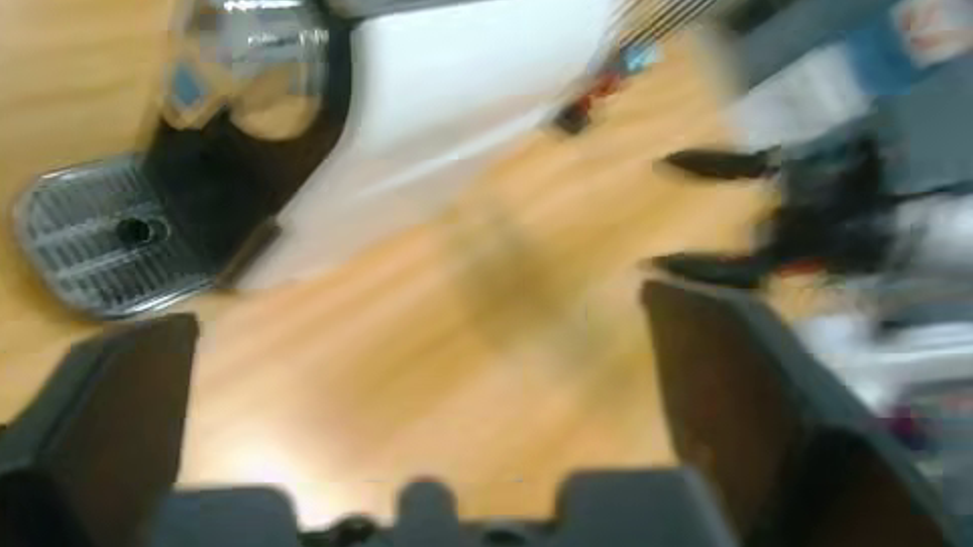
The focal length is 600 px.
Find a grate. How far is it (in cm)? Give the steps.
Position in the image: (99, 239)
Opposite edges: (46, 281), (163, 209)
Apparent span = sqrt((163 - 46)**2 + (281 - 209)**2) = 137 px
Physical span ~ 7.1 cm
Depth = focal length * physical span / apparent span = 600 * 7.1 / 137 = 31.1 cm
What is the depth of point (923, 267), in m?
0.43
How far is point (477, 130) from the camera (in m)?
0.29
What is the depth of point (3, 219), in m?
0.30
